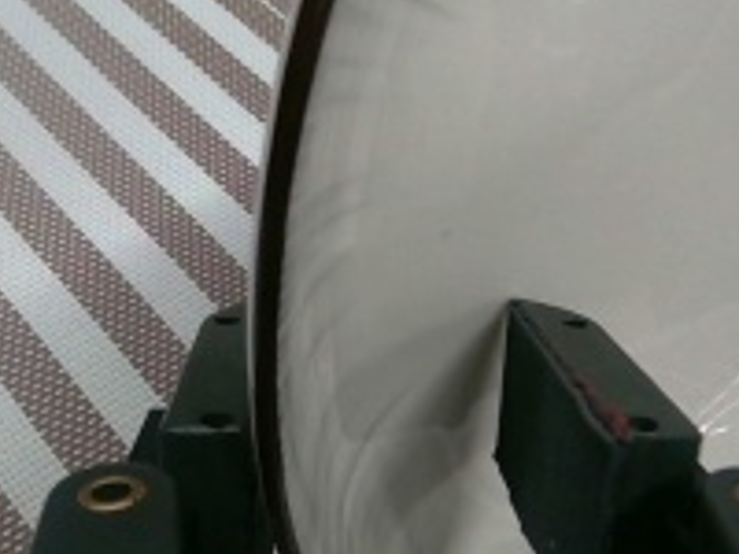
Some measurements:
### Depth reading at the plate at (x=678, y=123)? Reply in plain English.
4.8 inches, roughly.

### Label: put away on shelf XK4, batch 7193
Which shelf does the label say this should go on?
Shelf XK4

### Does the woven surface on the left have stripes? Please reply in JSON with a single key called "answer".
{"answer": "yes"}

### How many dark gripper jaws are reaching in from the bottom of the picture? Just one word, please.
Two

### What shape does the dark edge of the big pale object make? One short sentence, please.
It makes a long, gentle curve.

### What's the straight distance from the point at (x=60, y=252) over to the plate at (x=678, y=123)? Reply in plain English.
Approximately 5.0 inches.

